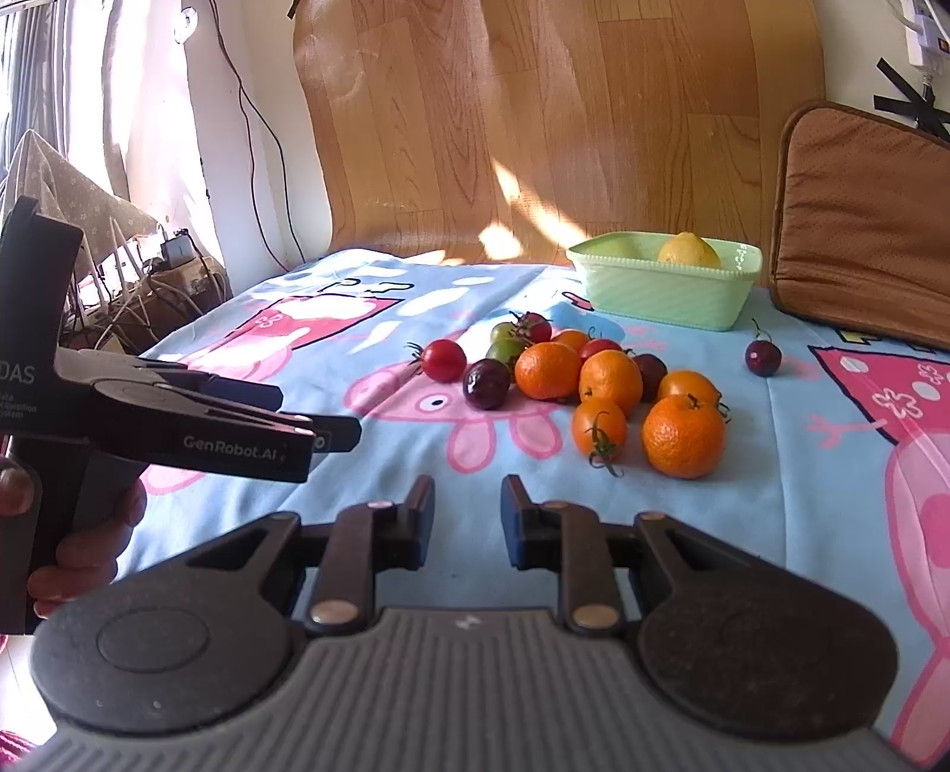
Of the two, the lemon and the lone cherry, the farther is the lemon.
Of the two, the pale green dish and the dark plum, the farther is the pale green dish.
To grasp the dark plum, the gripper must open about 2.8 cm.
